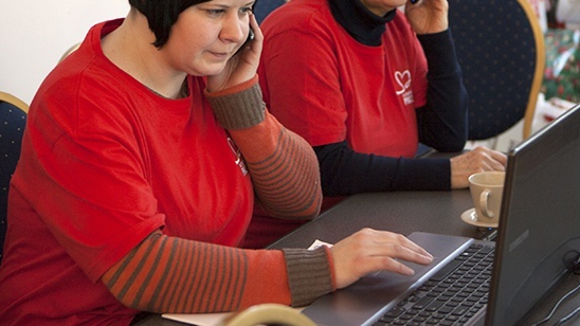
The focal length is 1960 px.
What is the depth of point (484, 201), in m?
2.842
